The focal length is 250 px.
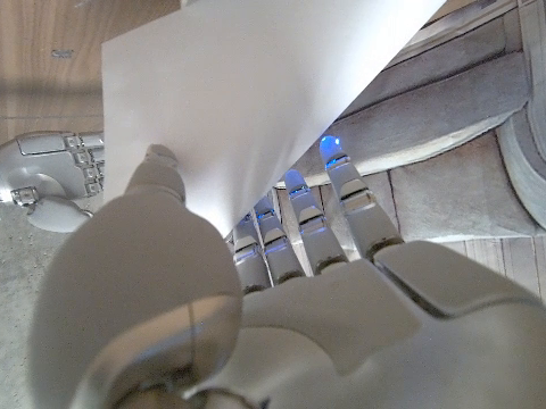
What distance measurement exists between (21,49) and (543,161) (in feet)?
2.282

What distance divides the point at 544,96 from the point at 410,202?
0.223m

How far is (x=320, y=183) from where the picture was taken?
2.198ft

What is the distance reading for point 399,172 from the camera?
0.526 metres

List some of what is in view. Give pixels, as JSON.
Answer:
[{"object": "sheet", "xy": [236, 102]}]

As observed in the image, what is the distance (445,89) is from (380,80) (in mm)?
109

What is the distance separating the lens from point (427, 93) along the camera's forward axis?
0.481 meters

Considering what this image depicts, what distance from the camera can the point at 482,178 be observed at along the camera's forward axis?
46.3 cm

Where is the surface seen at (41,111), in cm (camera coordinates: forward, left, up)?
(42.3, 41.2, 15.1)

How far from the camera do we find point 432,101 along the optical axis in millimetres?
480

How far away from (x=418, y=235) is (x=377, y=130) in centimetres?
21.2

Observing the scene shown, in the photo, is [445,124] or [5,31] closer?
[5,31]

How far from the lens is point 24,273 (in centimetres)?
59.3

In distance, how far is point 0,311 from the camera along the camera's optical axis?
1.839ft

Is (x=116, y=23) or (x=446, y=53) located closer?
(x=116, y=23)

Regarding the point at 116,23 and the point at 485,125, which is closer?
the point at 116,23

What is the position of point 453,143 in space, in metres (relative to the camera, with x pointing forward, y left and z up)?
(0.476, -0.315, 0.098)

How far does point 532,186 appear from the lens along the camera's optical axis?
1.402ft
